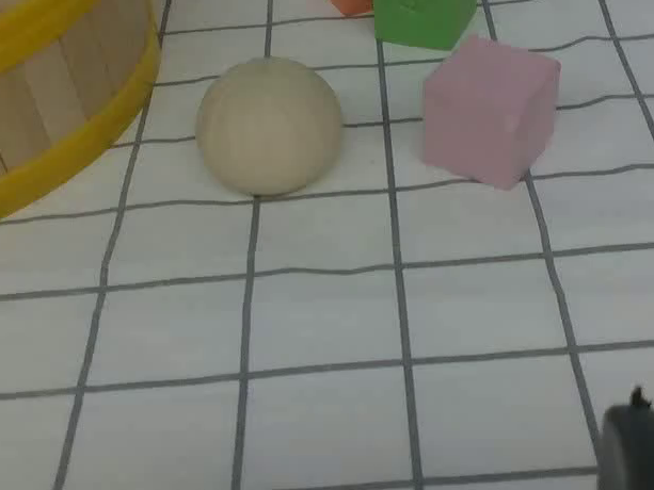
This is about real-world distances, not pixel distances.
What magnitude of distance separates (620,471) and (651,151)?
0.254 m

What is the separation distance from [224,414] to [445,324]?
0.069 meters

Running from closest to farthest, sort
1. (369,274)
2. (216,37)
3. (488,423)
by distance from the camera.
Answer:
(488,423) < (369,274) < (216,37)

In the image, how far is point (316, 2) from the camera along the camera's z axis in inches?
16.96

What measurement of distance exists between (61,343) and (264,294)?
0.061 m

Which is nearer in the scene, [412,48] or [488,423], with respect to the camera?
[488,423]

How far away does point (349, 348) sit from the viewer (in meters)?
0.279

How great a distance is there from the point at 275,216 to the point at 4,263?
0.290ft

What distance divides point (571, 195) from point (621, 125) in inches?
1.72

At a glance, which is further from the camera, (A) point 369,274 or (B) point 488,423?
(A) point 369,274

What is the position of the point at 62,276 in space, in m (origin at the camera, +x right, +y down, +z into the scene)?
(-0.084, 0.010, 0.312)

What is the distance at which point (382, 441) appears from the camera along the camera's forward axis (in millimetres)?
254

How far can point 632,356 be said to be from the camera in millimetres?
267

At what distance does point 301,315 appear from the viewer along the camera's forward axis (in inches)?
11.42

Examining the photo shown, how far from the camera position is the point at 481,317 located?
0.927 ft

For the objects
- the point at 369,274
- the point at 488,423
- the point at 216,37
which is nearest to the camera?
the point at 488,423

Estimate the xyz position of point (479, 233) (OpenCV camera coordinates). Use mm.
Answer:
(49, -4, 308)

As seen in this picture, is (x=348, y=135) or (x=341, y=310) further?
(x=348, y=135)

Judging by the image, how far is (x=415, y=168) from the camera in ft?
1.100

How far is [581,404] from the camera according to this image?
0.841ft

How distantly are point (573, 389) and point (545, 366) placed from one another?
10 millimetres

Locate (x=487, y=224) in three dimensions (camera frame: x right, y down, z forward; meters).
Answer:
(0.052, -0.007, 0.311)

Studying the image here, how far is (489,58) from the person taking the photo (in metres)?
0.320
